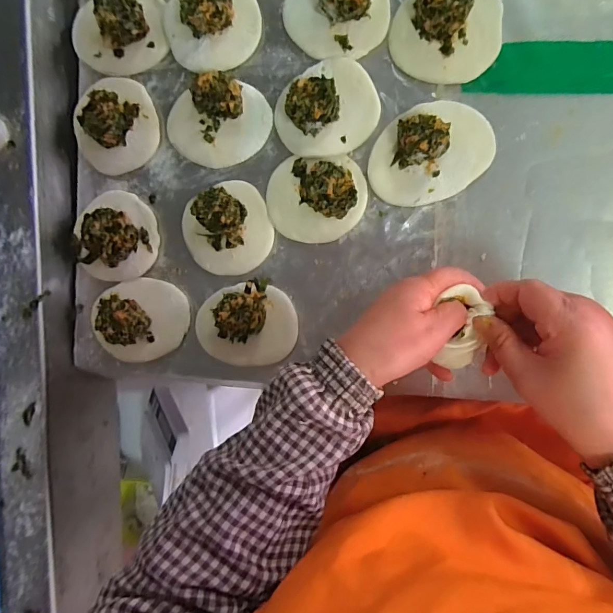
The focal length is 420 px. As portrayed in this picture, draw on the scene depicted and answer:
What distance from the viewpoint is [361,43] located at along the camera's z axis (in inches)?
14.16

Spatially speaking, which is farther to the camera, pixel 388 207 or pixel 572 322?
pixel 388 207

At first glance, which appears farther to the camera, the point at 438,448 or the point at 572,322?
the point at 438,448

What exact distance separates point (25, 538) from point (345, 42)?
0.562m

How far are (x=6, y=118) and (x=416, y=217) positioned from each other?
40.0 centimetres

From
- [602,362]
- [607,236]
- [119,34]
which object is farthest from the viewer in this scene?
[119,34]

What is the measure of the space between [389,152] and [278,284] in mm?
159

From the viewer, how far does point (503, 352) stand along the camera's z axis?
26.9cm

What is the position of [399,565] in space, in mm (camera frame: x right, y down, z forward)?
(51, 138, 229)

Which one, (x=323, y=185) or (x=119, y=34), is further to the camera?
(x=119, y=34)

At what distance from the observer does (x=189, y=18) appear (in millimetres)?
374

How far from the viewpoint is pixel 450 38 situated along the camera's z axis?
335 mm

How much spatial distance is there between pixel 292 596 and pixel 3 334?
0.377 meters

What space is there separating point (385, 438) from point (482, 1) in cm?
39.6

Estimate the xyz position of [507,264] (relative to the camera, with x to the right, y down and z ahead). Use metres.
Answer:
(0.177, -0.037, 0.349)

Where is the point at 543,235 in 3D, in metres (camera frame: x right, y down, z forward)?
(0.205, -0.062, 0.339)

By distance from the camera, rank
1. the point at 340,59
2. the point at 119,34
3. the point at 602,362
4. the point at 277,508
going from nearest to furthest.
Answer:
the point at 602,362 < the point at 277,508 < the point at 340,59 < the point at 119,34

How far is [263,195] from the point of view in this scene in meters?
0.398

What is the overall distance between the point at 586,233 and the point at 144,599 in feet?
1.343

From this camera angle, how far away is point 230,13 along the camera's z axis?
0.378 m

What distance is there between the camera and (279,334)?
40.2cm

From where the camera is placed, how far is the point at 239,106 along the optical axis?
1.250 ft

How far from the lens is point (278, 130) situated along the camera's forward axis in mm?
390
